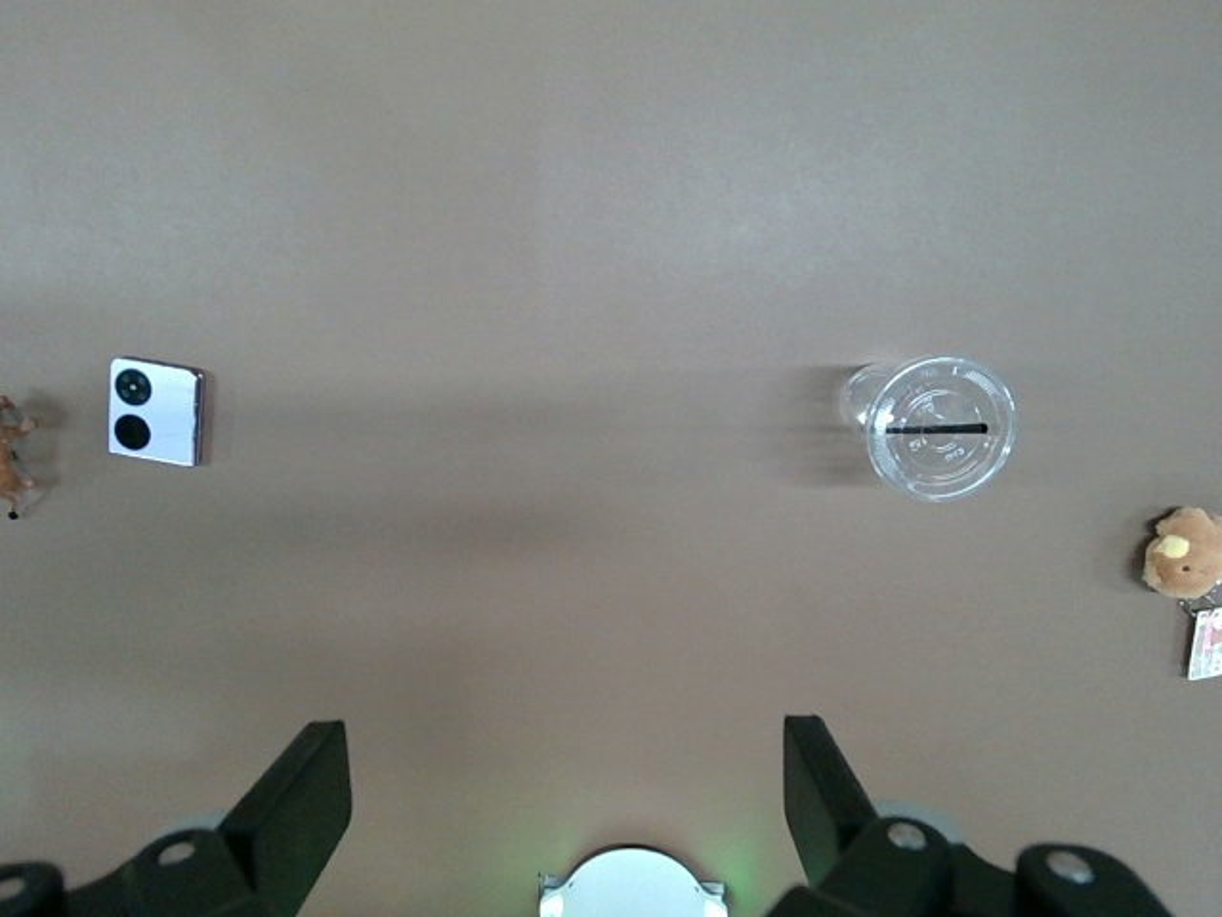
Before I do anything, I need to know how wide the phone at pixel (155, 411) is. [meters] 0.082 meters
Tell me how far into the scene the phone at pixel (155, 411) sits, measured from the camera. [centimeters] 63.0 centimeters
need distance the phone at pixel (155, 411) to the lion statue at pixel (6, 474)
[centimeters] 15.0 centimeters
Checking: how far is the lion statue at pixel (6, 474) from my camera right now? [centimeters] 64.2 centimeters
